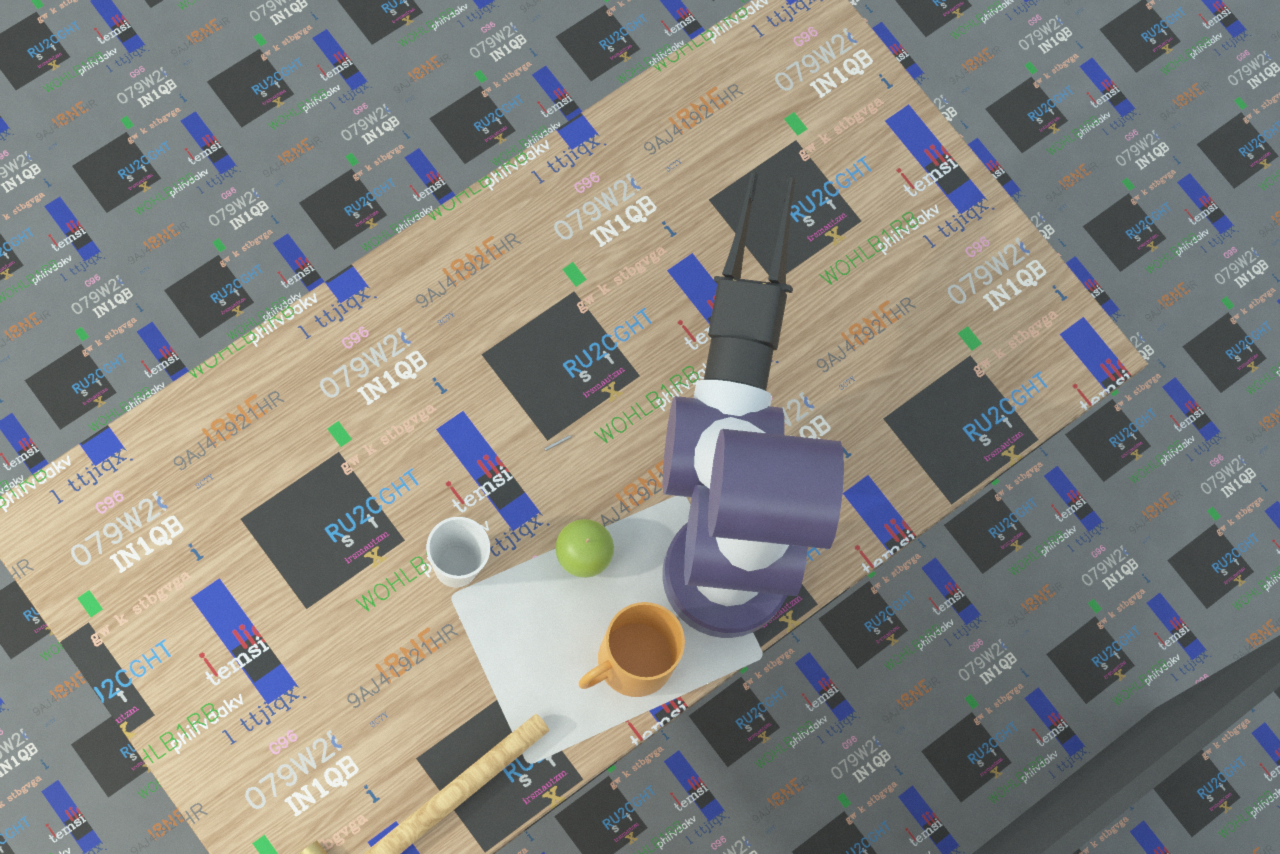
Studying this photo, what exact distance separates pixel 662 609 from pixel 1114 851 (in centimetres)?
113.7

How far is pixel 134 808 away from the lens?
11.055 feet

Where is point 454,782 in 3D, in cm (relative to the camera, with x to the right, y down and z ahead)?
(-20.2, 38.6, 265.8)

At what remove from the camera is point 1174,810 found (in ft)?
11.545

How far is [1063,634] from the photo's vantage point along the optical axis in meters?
3.577

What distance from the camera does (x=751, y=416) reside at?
8.663 feet

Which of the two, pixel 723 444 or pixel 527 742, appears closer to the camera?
pixel 723 444

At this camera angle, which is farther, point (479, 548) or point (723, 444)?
point (479, 548)

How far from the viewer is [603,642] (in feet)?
8.763

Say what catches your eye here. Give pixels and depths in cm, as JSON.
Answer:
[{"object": "mug", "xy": [638, 650], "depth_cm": 273.9}]

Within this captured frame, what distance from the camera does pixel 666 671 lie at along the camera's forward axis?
103.76 inches

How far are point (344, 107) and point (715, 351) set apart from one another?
1.226 m

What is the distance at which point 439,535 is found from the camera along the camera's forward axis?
8.838 feet

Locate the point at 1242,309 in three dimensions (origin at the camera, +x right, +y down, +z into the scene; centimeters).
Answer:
(92.5, -18.0, 375.6)

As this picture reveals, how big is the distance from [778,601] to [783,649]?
800 millimetres

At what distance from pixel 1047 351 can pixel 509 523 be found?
0.673 metres

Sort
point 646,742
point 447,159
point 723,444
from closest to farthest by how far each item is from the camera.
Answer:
point 723,444 → point 646,742 → point 447,159

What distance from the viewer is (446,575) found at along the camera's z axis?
2655 mm
